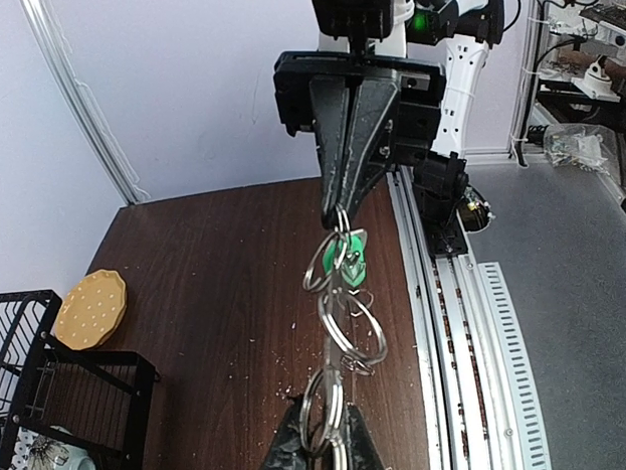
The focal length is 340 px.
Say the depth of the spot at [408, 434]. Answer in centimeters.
~36.4 centimeters.
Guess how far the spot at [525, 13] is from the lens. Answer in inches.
~18.8 inches.
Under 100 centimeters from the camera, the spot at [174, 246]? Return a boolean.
True
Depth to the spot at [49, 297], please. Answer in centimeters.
~29.2 centimeters.
